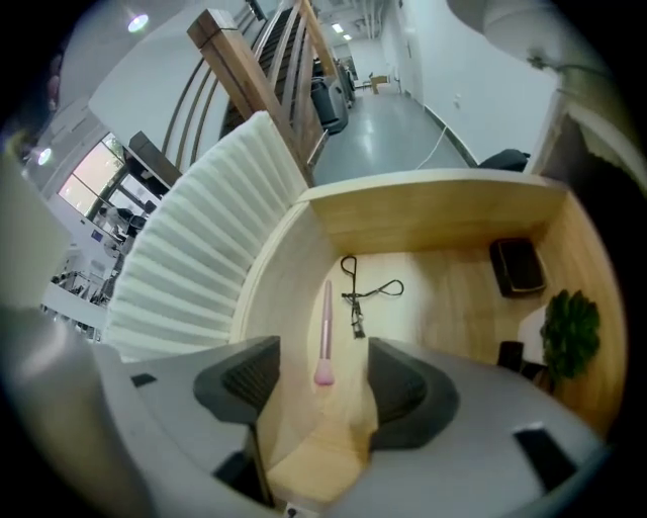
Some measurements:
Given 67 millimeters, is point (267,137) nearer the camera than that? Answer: Nope.
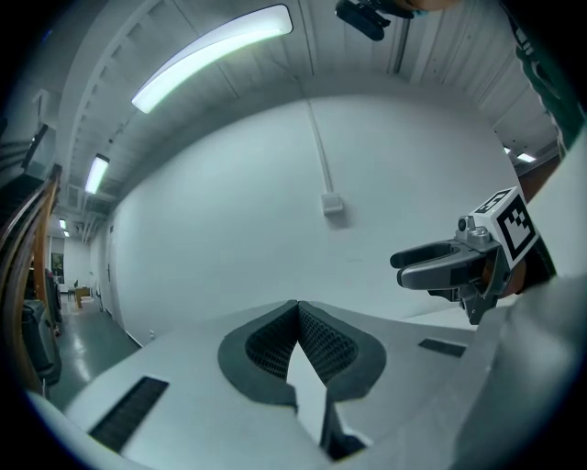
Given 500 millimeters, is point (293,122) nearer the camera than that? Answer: Nope.
